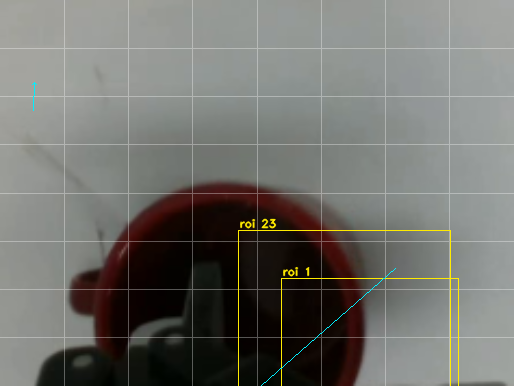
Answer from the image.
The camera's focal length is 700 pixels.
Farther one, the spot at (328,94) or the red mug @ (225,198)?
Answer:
The spot at (328,94)
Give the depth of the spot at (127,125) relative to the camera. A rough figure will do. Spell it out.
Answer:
Thirty-four centimetres
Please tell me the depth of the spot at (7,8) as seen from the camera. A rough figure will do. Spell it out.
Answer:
Thirty-four centimetres
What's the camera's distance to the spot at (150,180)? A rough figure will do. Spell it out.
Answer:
Thirty-four centimetres
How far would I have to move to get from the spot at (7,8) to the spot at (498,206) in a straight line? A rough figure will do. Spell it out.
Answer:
Twenty-five centimetres
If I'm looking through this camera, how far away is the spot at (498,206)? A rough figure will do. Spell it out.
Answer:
Thirty centimetres
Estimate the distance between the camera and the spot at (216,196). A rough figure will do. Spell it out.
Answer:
Twenty-three centimetres
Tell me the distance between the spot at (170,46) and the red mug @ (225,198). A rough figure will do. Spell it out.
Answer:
Twelve centimetres
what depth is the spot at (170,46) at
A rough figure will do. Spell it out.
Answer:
Thirty-three centimetres
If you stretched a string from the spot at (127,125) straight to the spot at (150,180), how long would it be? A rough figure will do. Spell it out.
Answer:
Three centimetres
